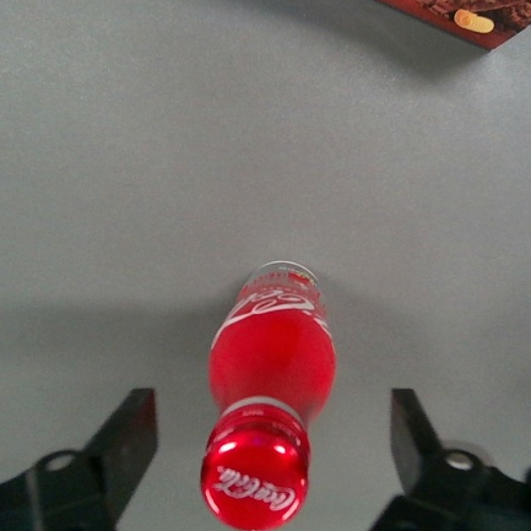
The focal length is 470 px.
To line the gripper up with the bottle, it should move 0 millimeters to the right and 11 millimeters up.
The bottle appears at a camera distance of 172 millimeters.
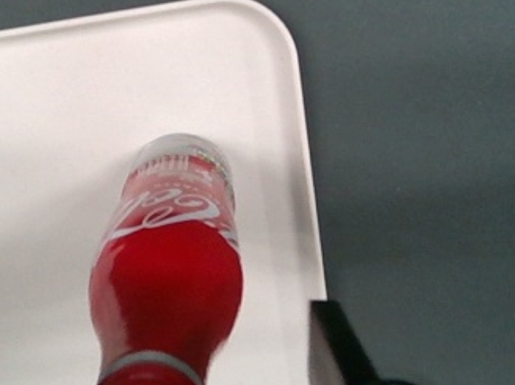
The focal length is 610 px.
To line the gripper up with the bottle, it should move 6 millimeters to the right and 3 millimeters up.
The bottle appears at a camera distance of 177 millimeters.
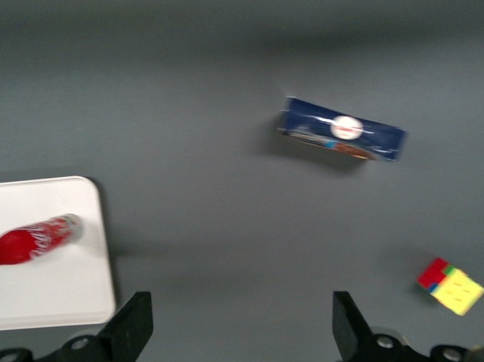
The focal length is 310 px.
The bottle appears at a camera distance of 425 millimeters.
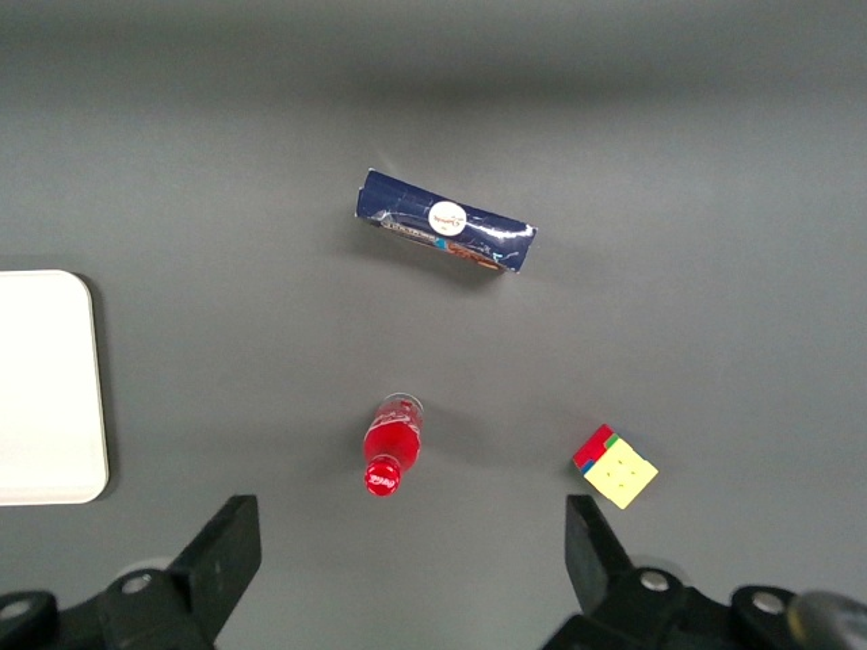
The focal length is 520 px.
The bottle appears at a camera distance of 462 millimeters.
